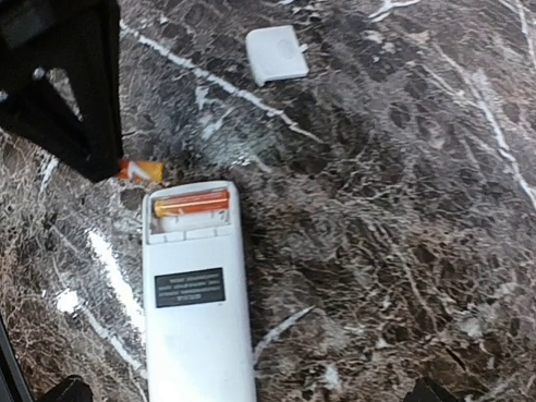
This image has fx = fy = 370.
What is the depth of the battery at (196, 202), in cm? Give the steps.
Actual span ≈ 4.3 cm
Opposite edges: (153, 208), (228, 198)
Apparent span = √((228 − 153)² + (208 − 198)²) = 76 px
Distance from the camera = focal length × actual span ÷ apparent span = 370 × 4.3 ÷ 76 = 20.9 cm
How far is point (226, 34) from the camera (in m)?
0.259
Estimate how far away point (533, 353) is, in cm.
15.7
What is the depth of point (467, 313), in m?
0.173
